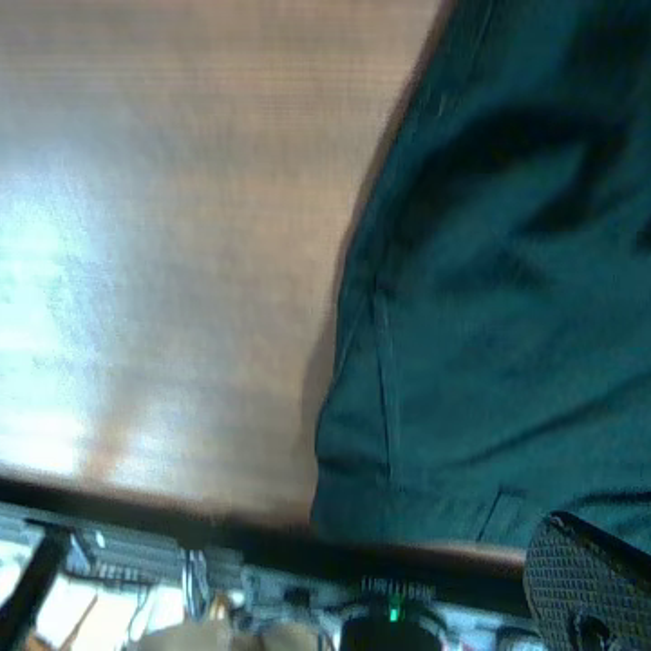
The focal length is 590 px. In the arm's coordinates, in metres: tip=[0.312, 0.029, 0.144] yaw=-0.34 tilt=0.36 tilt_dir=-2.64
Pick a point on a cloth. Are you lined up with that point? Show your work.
Cloth: pixel (588, 362)
Spot straight below the gripper: (360, 156)
Offset right in the image ≈ 0.099 m
Offset up in the image ≈ -0.072 m
Image right, in the arm's axes = (cos(yaw), sin(yaw)) = (cos(-0.34), sin(-0.34)) = (0.943, -0.333)
Image up, in the arm's axes = (-sin(yaw), cos(yaw)) = (0.333, 0.943)
Move = offset right × image right + offset up × image up = 0.099 × (0.943, -0.333) + (-0.072) × (0.333, 0.943) = (0.069, -0.101) m
New position = tip + move = (0.312, 0.029) + (0.069, -0.101) = (0.381, -0.072) m
Length of the move = √(0.069² + (-0.101)²) = 0.122 m
Lined up (within 0.02 m)? 0.122 ≥ 0.02, so no
